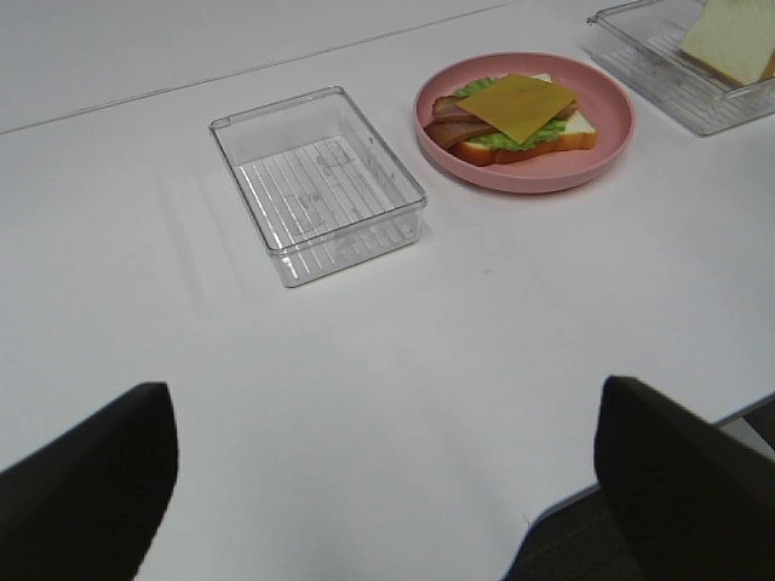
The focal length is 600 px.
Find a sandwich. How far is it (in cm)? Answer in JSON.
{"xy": [512, 118], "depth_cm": 55.8}
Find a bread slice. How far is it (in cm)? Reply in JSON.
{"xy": [730, 39], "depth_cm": 62.7}
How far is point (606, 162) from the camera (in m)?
0.525
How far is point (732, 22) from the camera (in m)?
0.625
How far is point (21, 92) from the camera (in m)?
0.693
